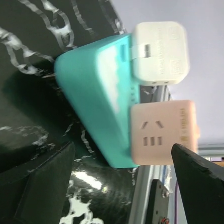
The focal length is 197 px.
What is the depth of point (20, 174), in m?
0.081
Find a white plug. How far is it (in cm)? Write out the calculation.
Pixel: (160, 53)
Endpoints: (156, 21), (162, 85)
Size in the image = sqrt((162 - 156)^2 + (85 - 21)^2) = 64 px
Real size: about 6.7 cm
Depth = focal length * real size / size in the image = 197 * 6.7 / 64 = 20.6 cm
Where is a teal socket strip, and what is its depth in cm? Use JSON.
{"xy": [97, 96], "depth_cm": 13.7}
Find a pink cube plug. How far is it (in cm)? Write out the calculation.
Pixel: (163, 131)
Endpoints: (164, 101), (165, 165)
Size in the image = sqrt((165 - 164)^2 + (165 - 101)^2) = 64 px
Real size: about 5.6 cm
Depth = focal length * real size / size in the image = 197 * 5.6 / 64 = 17.2 cm
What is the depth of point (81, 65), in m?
0.126
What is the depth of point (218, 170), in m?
0.091
